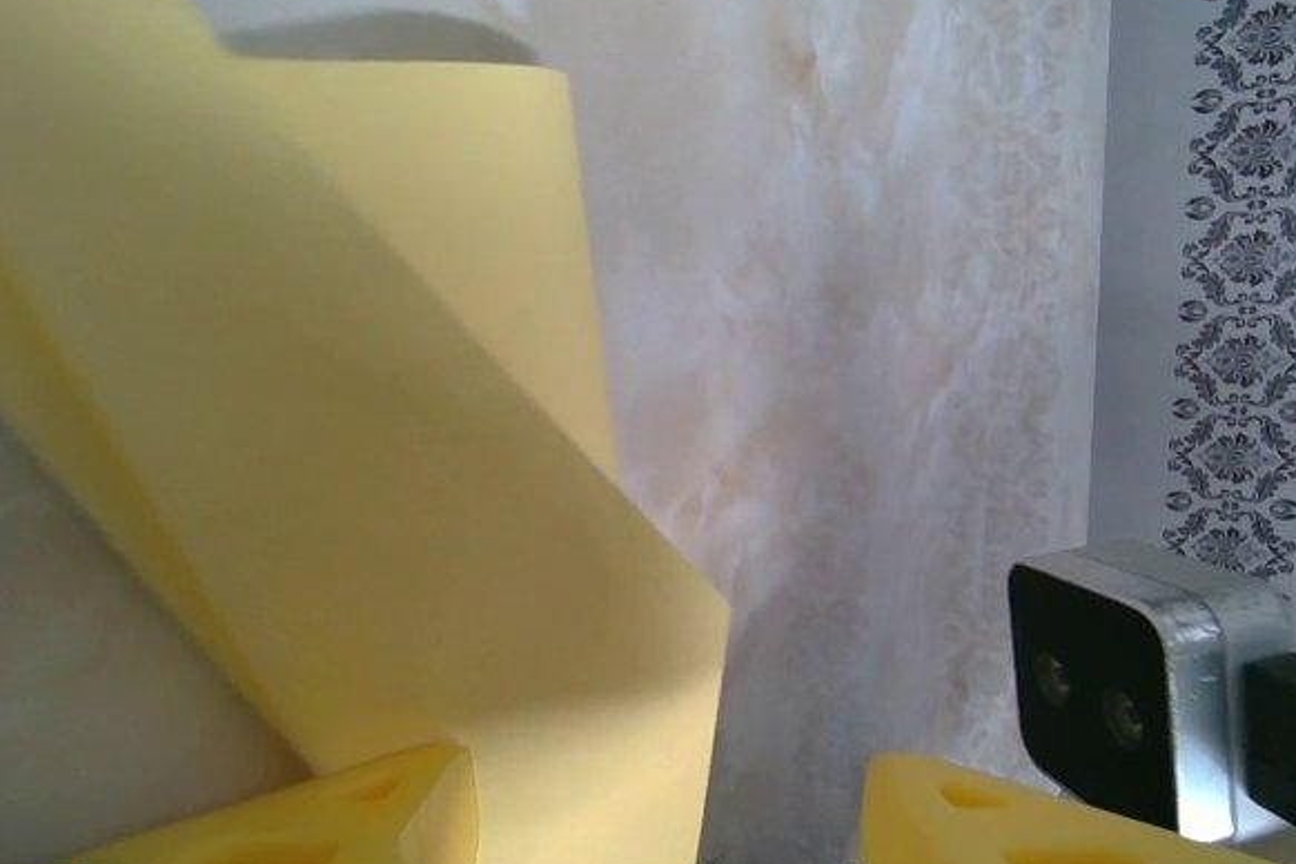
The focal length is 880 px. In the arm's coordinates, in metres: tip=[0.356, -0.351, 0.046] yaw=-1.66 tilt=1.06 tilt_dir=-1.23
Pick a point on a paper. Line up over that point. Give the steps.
Paper: pixel (234, 359)
Where the gripper would land: (493, 742)
Offset right in the image ≈ -0.029 m
Offset up in the image ≈ 0.046 m
Image right, in the arm's axes = (cos(yaw), sin(yaw)) = (cos(-1.66), sin(-1.66)) = (-0.089, -0.996)
Image up, in the arm's axes = (-sin(yaw), cos(yaw)) = (0.996, -0.089)
Move = offset right × image right + offset up × image up = -0.029 × (-0.089, -0.996) + 0.046 × (0.996, -0.089) = (0.048, 0.025) m
Target = tip + move = (0.356, -0.351) + (0.048, 0.025) = (0.404, -0.326) m
Length of the move = √(0.048² + 0.025²) = 0.054 m
Lined up to begin with (within 0.02 m)? 0.054 ≥ 0.02, so no
